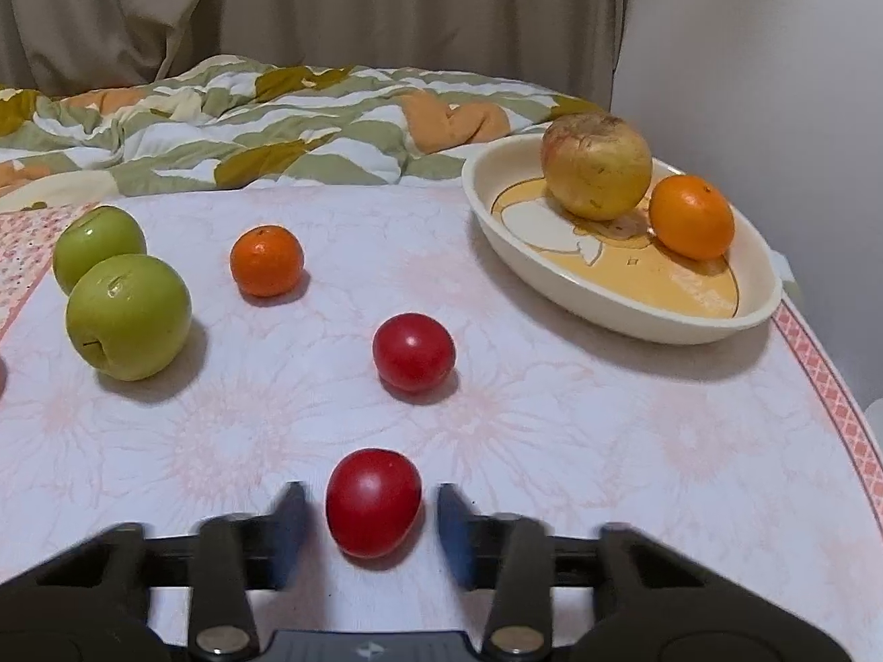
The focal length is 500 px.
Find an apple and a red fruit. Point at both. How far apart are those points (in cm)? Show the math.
Apple: pixel (131, 309), depth ≈ 17.7 cm
Red fruit: pixel (374, 488), depth ≈ 13.1 cm
Offset in the image plane ≈ 10.7 cm
Depth offset = 17.7 - 13.1 = 4.6 cm
Distance = √(offset in the image plane² + depth offset²) = √(10.7² + 4.6²) = 11.6 cm
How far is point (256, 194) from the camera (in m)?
0.309
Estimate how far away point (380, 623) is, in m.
0.140
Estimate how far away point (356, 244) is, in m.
0.268
